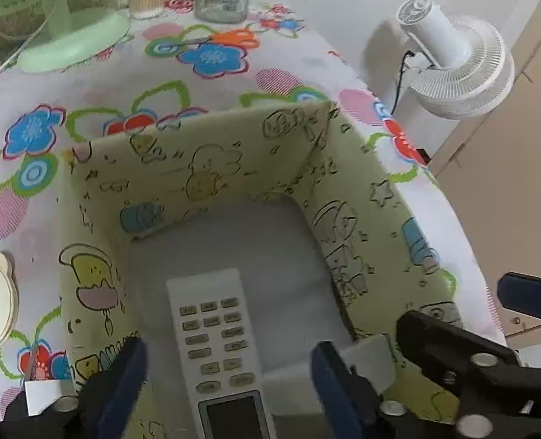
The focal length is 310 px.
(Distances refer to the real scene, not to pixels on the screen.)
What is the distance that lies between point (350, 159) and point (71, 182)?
0.462ft

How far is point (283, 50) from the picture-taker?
1.229 ft

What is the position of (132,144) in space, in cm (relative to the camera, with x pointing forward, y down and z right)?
(13.9, -3.8, -6.5)

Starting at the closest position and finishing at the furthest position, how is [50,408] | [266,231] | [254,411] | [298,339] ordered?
[50,408] → [254,411] → [298,339] → [266,231]

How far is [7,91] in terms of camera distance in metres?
0.279

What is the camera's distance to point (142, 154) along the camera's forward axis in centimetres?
14.5

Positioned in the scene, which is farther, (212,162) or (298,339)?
(298,339)

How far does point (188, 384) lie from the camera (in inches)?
5.84

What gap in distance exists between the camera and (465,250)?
0.270 meters

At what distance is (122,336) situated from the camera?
0.127m

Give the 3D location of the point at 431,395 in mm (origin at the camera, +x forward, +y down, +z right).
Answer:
(125, 84, 85)

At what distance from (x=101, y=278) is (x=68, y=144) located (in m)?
0.195

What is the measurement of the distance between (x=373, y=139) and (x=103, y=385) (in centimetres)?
31.9

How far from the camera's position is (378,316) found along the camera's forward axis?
0.162 meters

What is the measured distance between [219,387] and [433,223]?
0.241 meters

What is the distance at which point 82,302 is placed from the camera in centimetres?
10.0

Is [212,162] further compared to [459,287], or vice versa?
[459,287]

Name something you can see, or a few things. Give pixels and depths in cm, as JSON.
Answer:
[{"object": "remote", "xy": [223, 365], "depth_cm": 15.6}, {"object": "bin", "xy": [203, 171], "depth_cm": 17.3}, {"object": "worktop", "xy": [172, 74], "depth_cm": 31.4}]
